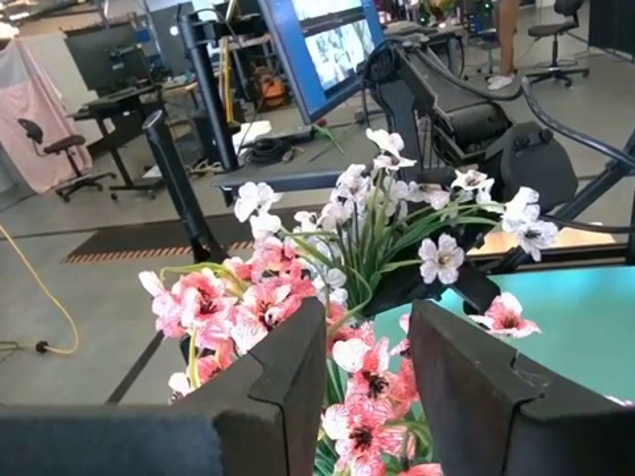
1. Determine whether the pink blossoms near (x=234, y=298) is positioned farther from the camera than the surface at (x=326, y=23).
No.
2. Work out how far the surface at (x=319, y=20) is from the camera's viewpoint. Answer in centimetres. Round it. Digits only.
110
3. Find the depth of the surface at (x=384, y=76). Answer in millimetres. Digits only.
597
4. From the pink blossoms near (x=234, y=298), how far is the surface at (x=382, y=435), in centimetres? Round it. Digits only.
10
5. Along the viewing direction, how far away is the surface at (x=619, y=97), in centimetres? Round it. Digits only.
392
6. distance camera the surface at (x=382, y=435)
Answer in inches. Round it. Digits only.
7
